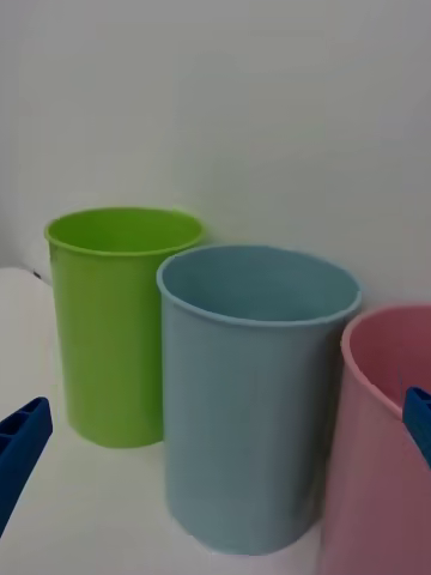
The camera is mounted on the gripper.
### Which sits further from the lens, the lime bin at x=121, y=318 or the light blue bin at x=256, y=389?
the lime bin

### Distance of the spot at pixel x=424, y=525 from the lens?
9.3 inches

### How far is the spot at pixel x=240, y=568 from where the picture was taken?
15.1 inches

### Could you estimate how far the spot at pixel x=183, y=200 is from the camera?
21.6 inches

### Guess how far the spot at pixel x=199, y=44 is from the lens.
18.5 inches

